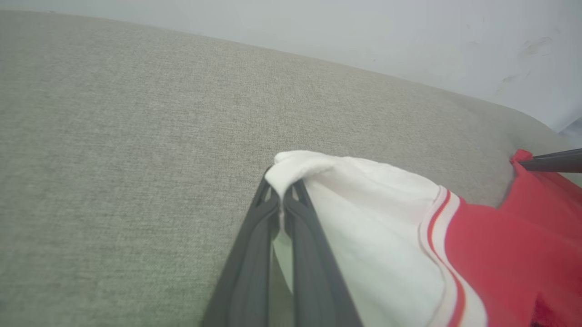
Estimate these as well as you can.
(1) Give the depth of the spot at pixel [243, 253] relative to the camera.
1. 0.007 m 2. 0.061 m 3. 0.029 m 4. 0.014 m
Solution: 2. 0.061 m
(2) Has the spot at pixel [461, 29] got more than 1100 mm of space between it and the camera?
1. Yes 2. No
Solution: 2. No
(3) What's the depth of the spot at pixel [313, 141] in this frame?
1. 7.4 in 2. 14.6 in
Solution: 1. 7.4 in
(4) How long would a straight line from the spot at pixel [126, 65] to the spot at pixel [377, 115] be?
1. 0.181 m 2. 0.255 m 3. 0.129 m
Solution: 2. 0.255 m
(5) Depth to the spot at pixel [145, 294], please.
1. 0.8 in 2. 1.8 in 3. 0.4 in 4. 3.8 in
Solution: 4. 3.8 in
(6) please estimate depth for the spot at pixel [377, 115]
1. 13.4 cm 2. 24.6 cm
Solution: 2. 24.6 cm
